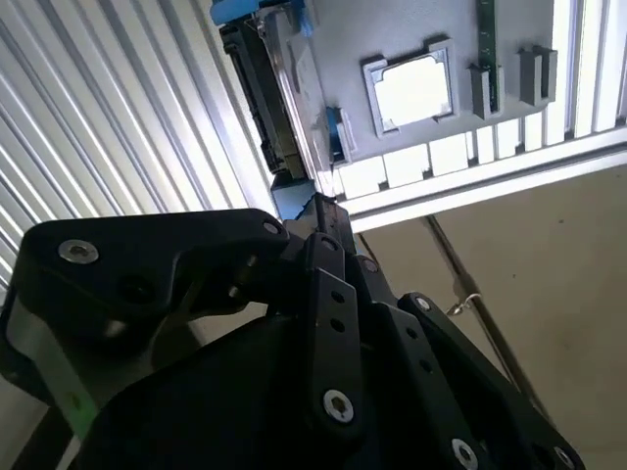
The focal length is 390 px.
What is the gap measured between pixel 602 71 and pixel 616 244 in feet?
4.158

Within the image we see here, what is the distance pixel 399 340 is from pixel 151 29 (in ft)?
0.981

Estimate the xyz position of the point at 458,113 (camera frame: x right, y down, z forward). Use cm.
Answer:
(11.5, -9.4, 30.3)

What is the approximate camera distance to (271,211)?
0.369 meters

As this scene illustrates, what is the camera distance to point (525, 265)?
4.378 feet

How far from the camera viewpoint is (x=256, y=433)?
6.3cm

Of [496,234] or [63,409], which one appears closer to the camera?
[63,409]

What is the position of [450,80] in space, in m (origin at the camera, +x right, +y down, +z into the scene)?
(0.104, -0.114, 0.289)

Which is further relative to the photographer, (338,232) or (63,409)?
(338,232)

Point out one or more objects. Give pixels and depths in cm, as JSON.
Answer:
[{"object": "small square processor chip", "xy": [413, 90], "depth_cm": 29.1}, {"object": "disk", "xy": [279, 98], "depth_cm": 15.9}]

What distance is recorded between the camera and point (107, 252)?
0.249 feet

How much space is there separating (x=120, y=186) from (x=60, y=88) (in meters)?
0.091

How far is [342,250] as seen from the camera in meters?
0.122

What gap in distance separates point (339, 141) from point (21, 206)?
1.004 ft

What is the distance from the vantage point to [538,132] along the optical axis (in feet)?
1.065

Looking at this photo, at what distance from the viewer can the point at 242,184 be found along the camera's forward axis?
35.5 cm

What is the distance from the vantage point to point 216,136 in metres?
0.330

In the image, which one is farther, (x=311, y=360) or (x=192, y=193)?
(x=192, y=193)
